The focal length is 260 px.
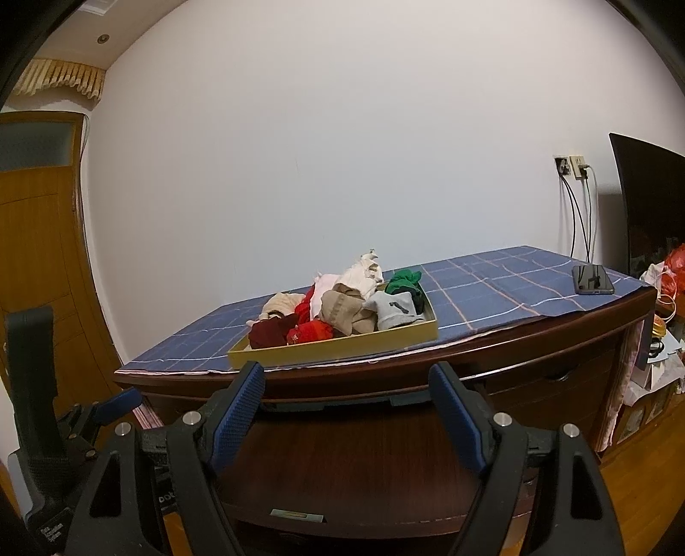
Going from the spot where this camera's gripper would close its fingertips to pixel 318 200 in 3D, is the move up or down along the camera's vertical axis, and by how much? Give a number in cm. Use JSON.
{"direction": "up", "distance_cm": 34.1}

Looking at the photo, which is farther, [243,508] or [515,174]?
[515,174]

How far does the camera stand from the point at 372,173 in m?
0.762

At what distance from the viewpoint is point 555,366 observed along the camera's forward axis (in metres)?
0.303

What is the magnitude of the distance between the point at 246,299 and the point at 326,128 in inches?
26.77

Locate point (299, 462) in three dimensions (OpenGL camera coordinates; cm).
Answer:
(-7.0, -25.7, -34.0)

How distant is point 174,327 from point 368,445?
1130 millimetres

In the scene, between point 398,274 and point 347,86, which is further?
point 347,86

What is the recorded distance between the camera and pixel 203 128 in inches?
30.85

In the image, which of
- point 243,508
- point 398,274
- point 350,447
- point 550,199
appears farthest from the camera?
point 550,199

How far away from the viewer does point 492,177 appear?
69.7cm

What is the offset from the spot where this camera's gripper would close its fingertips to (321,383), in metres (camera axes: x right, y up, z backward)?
(-0.031, -0.077, -0.193)

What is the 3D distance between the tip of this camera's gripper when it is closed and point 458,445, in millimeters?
68

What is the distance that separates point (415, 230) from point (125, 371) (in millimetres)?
916

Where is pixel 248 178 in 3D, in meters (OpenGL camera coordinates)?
(-0.346, 0.415, -0.827)

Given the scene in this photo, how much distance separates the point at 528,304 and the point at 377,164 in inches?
24.69

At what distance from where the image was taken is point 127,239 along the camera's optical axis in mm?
999

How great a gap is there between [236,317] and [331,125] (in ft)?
2.205

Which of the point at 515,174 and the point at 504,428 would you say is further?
the point at 515,174

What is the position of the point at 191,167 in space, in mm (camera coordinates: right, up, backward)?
(-622, 515, -842)

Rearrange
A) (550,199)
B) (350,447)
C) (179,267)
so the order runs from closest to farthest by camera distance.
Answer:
(350,447)
(550,199)
(179,267)

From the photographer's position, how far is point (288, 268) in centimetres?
89.9

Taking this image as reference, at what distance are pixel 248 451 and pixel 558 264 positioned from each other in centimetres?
73.3

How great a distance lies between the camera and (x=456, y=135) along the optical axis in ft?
2.227

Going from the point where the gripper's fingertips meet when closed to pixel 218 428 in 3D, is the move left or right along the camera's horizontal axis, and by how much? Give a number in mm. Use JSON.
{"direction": "left", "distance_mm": 43}

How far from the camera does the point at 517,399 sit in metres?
0.331

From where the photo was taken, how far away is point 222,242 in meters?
0.912
